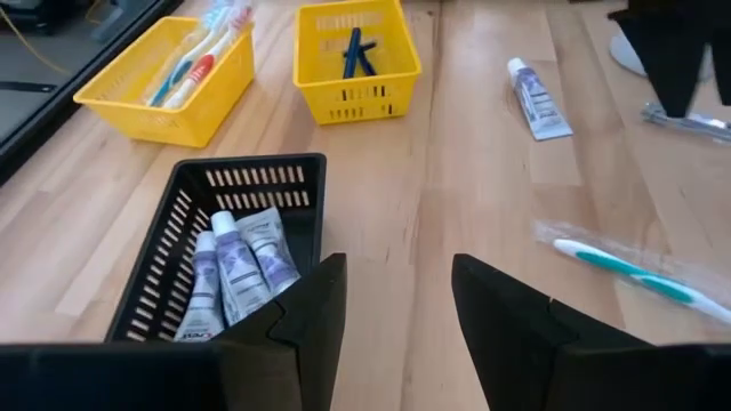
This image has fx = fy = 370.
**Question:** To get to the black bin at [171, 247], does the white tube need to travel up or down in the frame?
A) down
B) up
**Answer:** A

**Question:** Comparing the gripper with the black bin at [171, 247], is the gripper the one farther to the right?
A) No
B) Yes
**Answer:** B

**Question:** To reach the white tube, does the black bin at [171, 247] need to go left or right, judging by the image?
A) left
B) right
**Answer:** B

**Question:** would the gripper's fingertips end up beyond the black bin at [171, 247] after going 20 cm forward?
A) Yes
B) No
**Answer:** A

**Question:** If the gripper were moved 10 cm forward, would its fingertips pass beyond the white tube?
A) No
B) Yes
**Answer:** A

